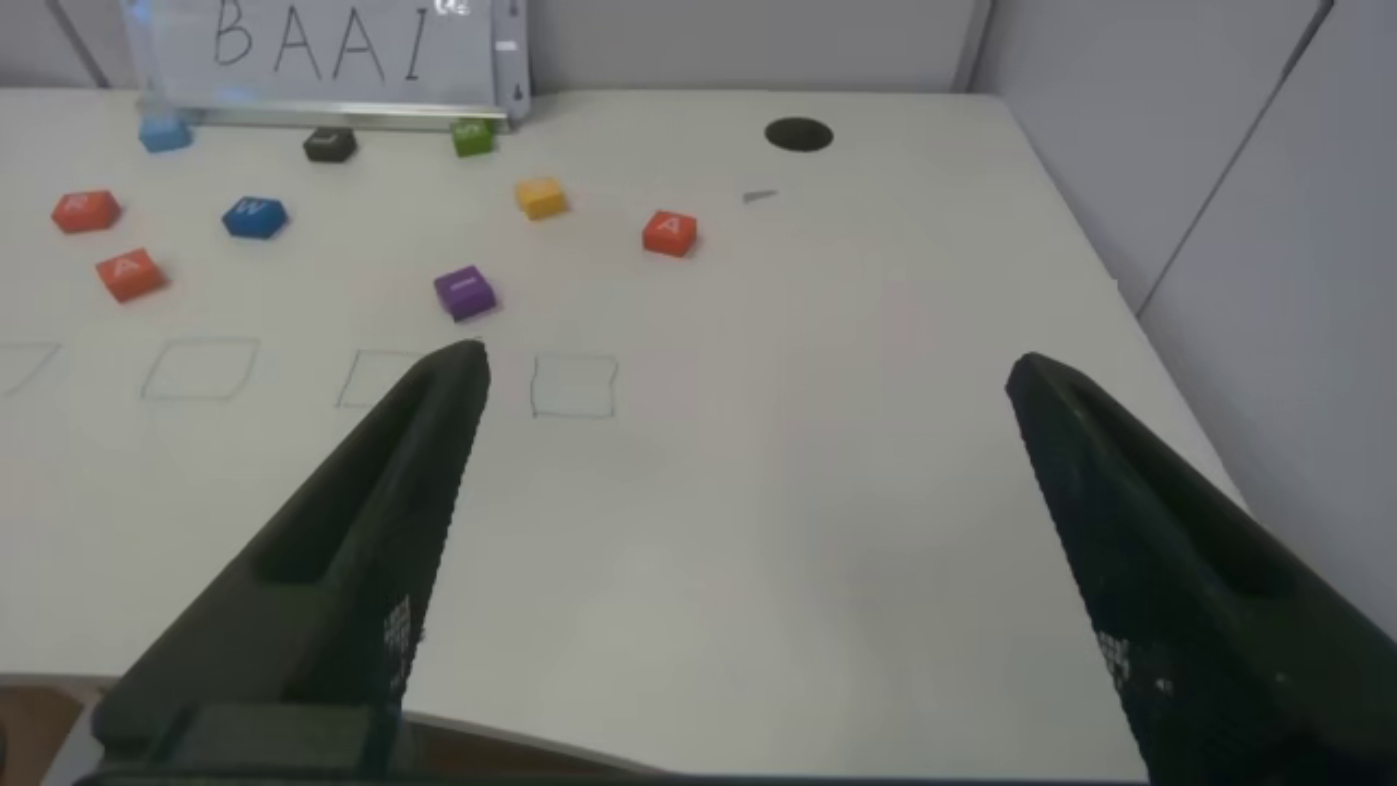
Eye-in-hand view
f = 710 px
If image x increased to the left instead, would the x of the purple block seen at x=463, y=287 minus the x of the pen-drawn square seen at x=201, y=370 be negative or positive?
negative

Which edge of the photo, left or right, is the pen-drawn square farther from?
right

